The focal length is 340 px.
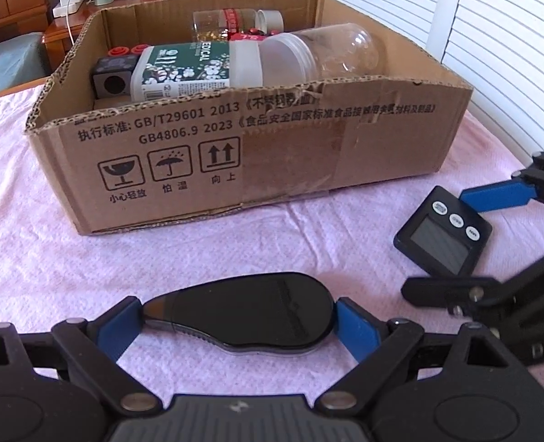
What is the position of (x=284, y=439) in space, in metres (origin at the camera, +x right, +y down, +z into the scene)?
(0.003, 0.037, 0.050)

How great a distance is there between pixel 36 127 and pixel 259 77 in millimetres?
131

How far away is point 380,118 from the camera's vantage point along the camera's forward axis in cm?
17.5

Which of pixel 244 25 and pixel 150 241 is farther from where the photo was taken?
pixel 244 25

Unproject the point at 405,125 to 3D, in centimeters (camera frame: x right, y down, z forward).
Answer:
(8.0, -5.6, 18.4)

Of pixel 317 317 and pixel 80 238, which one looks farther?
pixel 80 238

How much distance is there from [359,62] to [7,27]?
101.2cm

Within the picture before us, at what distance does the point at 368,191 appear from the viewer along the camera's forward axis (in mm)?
221

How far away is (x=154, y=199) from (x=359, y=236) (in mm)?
117

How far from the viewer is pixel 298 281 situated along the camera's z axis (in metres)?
0.15

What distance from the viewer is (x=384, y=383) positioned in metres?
0.07

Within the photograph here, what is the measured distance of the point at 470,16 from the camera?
1.416 ft

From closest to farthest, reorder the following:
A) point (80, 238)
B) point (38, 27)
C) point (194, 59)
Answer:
point (80, 238) → point (194, 59) → point (38, 27)

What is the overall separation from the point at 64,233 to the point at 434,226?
0.23 meters

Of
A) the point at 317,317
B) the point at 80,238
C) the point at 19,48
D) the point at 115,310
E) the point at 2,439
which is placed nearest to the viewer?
the point at 2,439

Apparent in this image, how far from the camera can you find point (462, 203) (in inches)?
8.26

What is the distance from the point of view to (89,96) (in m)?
0.22

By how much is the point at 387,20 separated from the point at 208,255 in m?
0.78

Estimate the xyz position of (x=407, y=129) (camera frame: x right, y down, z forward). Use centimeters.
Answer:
(8.2, -5.4, 18.7)

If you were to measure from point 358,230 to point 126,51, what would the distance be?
0.24 meters

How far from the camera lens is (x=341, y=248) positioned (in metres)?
0.19

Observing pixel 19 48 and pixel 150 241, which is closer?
pixel 150 241

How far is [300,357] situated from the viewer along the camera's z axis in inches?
5.68
